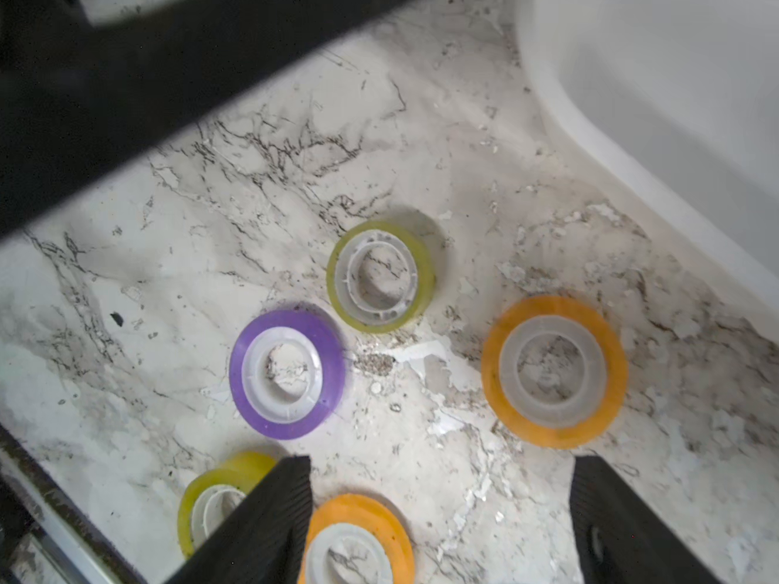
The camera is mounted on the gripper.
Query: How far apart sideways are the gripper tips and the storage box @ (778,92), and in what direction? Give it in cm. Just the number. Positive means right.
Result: +12.4
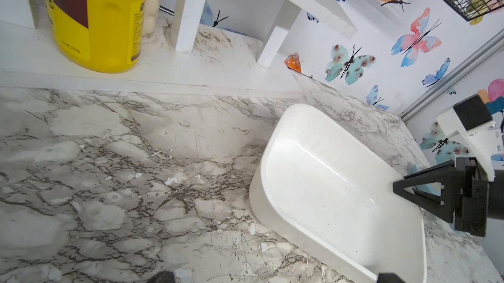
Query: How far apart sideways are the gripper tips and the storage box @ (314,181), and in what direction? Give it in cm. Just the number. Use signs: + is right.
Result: +5.9
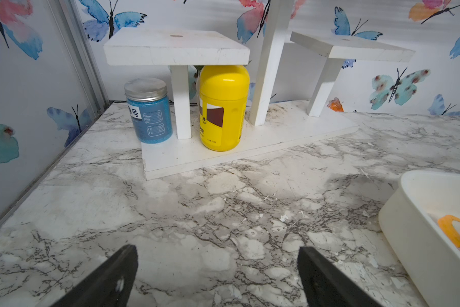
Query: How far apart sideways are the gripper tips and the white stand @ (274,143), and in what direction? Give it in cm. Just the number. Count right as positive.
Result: +10.6
